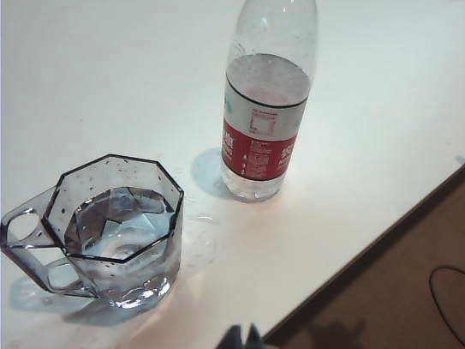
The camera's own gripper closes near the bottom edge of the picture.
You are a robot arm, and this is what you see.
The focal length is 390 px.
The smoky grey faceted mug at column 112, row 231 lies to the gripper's left.
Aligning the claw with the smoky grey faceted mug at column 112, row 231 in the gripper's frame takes 0.127 meters to the left and 0.103 meters down.
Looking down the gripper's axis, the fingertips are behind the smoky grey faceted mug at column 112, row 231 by 0.188 meters.
